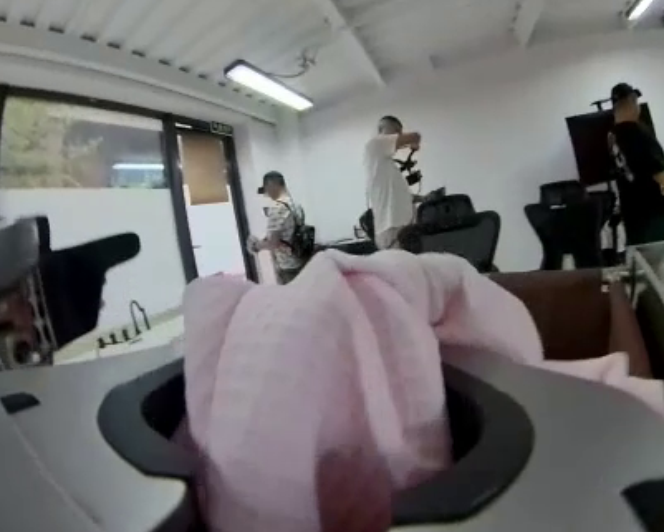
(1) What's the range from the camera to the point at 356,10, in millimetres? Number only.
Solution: 1471
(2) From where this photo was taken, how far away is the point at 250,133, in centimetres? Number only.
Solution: 291.5
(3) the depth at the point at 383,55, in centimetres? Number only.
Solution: 225.2
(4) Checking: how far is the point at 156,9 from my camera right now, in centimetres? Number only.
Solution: 94.7
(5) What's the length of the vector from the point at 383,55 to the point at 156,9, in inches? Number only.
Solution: 95.3
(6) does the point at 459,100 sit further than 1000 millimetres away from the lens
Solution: yep
